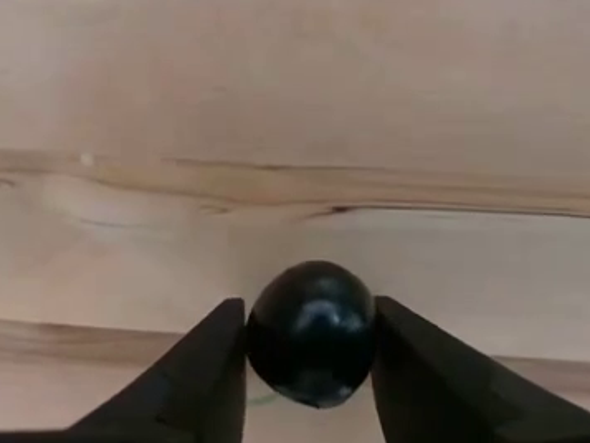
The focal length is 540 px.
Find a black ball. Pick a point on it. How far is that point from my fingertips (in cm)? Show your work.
Where the fingertips would meet: at (315, 321), depth ≈ 10.9 cm
Black ball: at (309, 338), depth ≈ 8.9 cm
Ahead = object depth - fingertip depth = 8.9 - 10.9 = -2.0 cm
Right of the fingertips ≈ -0.3 cm
Down from the fingertips ≈ -0.1 cm
Straight-line distance = sqrt(ahead^2 + right^2 + down^2) = sqrt((-2.0)^2 + (-0.3)^2 + (-0.1)^2) = 2.0 cm
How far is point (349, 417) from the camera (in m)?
0.14
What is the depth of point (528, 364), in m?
0.12
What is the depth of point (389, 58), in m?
0.09
